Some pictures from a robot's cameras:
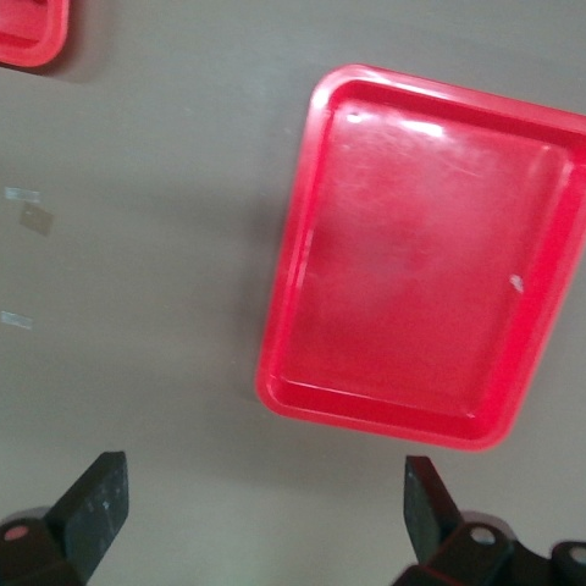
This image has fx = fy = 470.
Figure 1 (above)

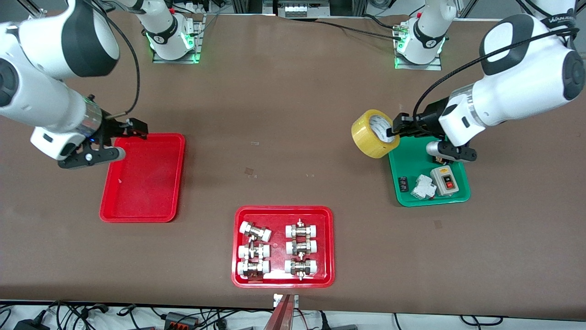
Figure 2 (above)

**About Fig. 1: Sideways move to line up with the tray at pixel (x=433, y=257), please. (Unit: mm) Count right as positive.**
141

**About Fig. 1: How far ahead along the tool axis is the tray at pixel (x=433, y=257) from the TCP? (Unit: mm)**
300

